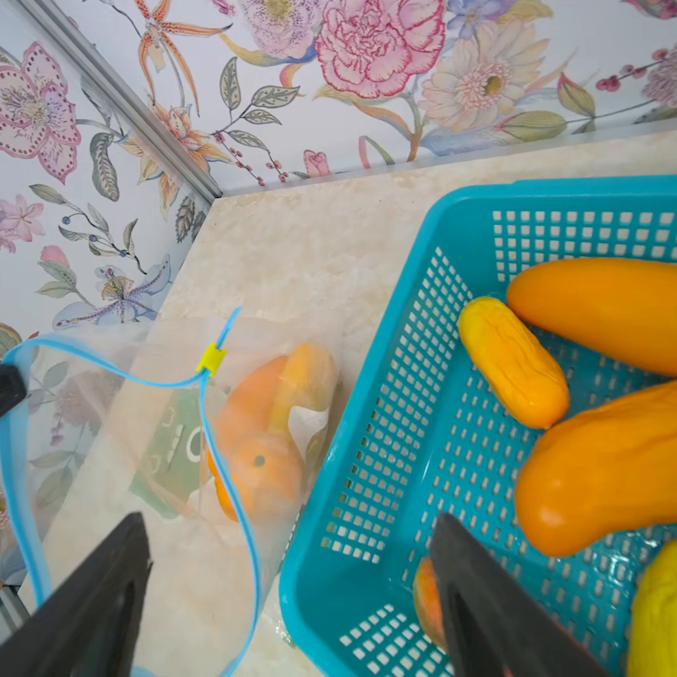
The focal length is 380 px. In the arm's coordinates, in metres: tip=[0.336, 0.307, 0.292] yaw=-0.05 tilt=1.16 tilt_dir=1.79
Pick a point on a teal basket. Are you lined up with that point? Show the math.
Teal basket: at (430, 449)
Going straight down, the gripper lands at: (486, 589)
Offset right in the image ≈ -0.020 m
Offset up in the image ≈ 0.099 m
Image right, in the arm's axes = (cos(yaw), sin(yaw)) = (cos(-0.05), sin(-0.05)) = (0.999, -0.050)
Image up, in the arm's axes = (-sin(yaw), cos(yaw)) = (0.050, 0.999)
Move = offset right × image right + offset up × image up = -0.020 × (0.999, -0.050) + 0.099 × (0.050, 0.999) = (-0.015, 0.100) m
Target = tip + move = (0.336, 0.307) + (-0.015, 0.100) = (0.321, 0.407) m
Length of the move = √((-0.015)² + 0.100²) = 0.101 m
Lined up (within 0.02 m)? 0.101 ≥ 0.02, so no
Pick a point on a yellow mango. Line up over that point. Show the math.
Yellow mango: at (524, 374)
Going straight down, the gripper lands at: (486, 589)
Offset right in the image ≈ 0.070 m
Offset up in the image ≈ 0.125 m
Image right, in the arm's axes = (cos(yaw), sin(yaw)) = (cos(-0.05), sin(-0.05)) = (0.999, -0.050)
Image up, in the arm's axes = (-sin(yaw), cos(yaw)) = (0.050, 0.999)
Move = offset right × image right + offset up × image up = 0.070 × (0.999, -0.050) + 0.125 × (0.050, 0.999) = (0.076, 0.121) m
Target = tip + move = (0.336, 0.307) + (0.076, 0.121) = (0.412, 0.428) m
Length of the move = √(0.076² + 0.121²) = 0.143 m
Lined up already (within 0.02 m)? 0.143 ≥ 0.02, so no
